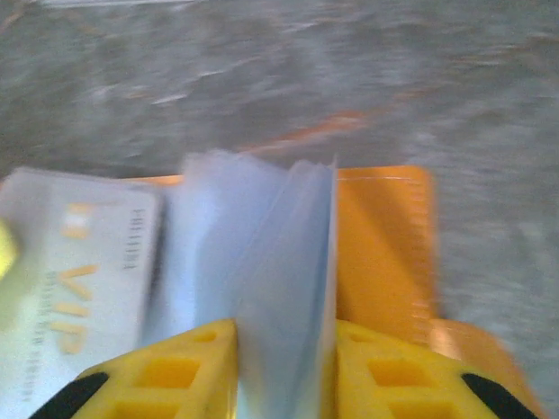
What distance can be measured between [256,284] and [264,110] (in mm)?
52

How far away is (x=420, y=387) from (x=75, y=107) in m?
0.134

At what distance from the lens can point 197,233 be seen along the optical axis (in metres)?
0.104

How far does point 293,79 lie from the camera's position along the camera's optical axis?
0.106 meters

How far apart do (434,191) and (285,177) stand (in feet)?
0.136

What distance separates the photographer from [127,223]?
0.350ft

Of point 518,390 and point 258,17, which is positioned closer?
point 518,390

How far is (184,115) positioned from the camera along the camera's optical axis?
114 mm

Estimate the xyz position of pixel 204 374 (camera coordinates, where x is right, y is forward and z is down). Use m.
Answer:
(-0.014, 0.065, 0.030)

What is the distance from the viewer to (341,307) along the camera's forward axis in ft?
0.319

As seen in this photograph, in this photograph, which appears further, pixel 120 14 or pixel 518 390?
pixel 120 14

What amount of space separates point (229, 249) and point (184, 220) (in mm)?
16

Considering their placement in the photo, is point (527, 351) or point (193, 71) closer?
point (527, 351)

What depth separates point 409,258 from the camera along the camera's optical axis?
94mm

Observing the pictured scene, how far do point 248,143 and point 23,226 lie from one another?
0.078m

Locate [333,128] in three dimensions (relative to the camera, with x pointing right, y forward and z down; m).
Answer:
(0.016, 0.102, -0.024)

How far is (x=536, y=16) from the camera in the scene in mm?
91

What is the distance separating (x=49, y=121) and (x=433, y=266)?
13.7 centimetres

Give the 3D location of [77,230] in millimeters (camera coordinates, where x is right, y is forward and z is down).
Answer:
(-63, 110, 7)

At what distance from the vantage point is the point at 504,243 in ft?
0.294

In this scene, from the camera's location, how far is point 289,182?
0.336ft
